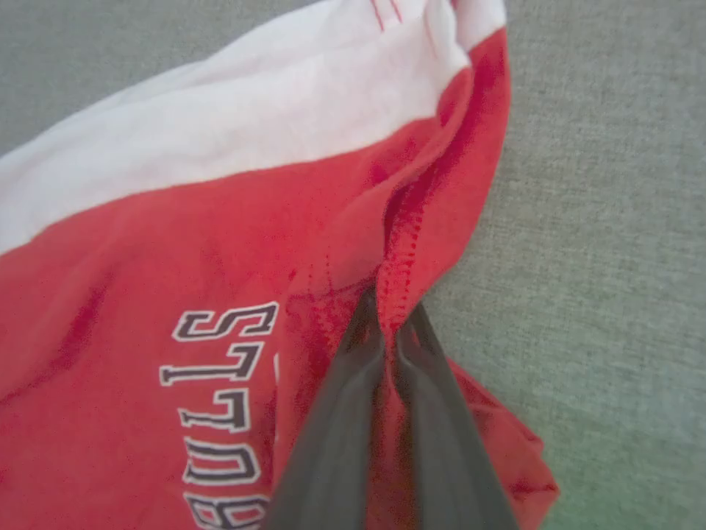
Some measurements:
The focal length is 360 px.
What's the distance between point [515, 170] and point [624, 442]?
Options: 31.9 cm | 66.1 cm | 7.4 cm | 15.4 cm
7.4 cm
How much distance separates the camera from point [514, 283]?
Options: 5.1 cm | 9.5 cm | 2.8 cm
9.5 cm
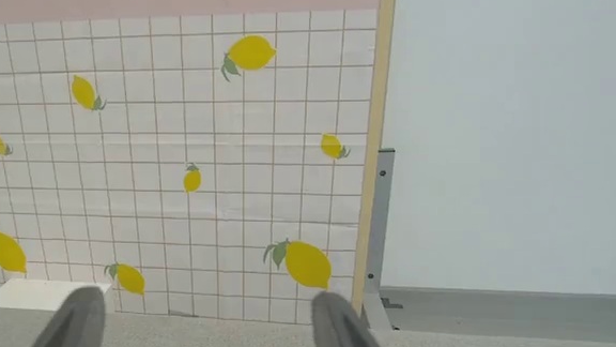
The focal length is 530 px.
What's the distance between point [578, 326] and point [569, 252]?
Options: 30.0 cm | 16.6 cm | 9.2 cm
16.6 cm
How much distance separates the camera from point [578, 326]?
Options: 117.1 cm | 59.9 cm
117.1 cm
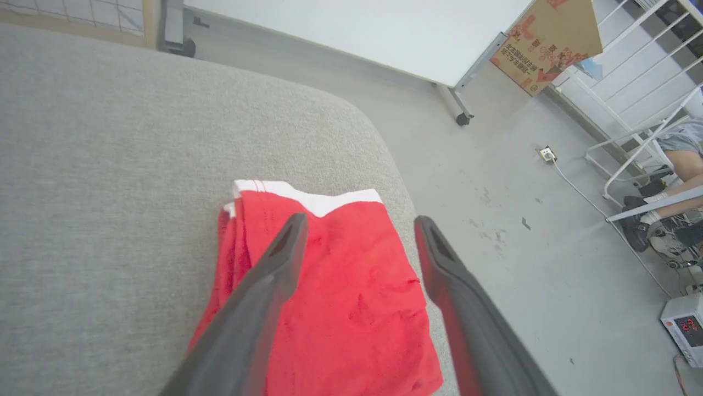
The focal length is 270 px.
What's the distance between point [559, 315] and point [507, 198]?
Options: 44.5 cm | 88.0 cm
44.5 cm
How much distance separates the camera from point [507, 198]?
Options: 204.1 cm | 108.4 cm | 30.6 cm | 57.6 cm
108.4 cm
